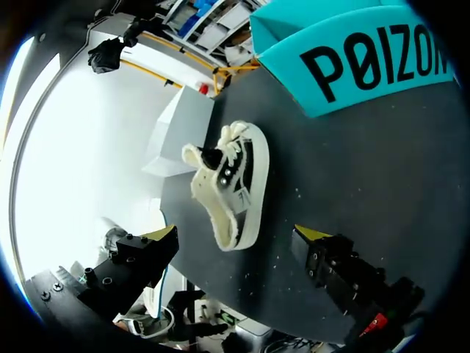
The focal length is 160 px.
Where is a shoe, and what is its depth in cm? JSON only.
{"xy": [229, 180], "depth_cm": 24.7}
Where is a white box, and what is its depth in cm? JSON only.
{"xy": [181, 124], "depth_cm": 46.9}
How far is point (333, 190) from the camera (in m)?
0.191
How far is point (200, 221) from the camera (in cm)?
41.8
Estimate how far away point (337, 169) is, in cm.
19.3
